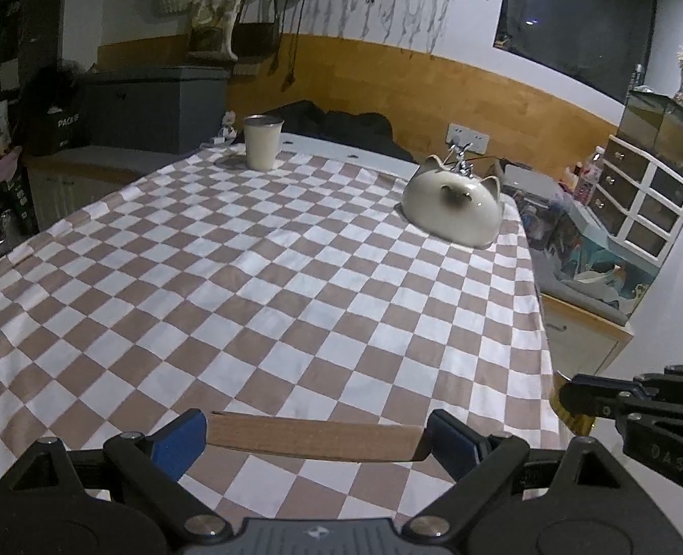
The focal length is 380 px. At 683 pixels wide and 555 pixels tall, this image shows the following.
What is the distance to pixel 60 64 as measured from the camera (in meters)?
1.397

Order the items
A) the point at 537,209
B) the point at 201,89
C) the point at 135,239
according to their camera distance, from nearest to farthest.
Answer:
the point at 135,239 → the point at 537,209 → the point at 201,89

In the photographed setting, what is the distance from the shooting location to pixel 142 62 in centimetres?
161.6

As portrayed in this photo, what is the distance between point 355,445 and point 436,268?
1.381ft

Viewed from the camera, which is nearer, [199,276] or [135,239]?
[199,276]

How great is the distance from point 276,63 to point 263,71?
0.245 feet

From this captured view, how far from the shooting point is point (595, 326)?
1.007m

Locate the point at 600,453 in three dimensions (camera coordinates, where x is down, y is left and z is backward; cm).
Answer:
(4.2, -6.8, -7.4)

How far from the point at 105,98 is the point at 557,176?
1992mm

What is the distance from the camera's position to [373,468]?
25.7cm

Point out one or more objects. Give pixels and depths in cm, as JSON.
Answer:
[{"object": "cream tumbler", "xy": [262, 143], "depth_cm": 70.4}, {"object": "cat-faced ceramic bowl", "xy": [453, 205], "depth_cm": 57.8}, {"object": "checkered tablecloth", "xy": [267, 280], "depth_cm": 43.1}]

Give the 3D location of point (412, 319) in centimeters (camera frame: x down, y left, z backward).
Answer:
(4.5, -7.9, -41.7)

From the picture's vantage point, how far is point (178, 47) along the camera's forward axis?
1535 mm

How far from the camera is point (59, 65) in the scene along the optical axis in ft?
4.569

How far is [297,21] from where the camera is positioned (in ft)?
4.508

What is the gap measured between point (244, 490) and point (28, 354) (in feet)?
0.827

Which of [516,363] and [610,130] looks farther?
[610,130]

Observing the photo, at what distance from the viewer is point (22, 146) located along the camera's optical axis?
1405 millimetres
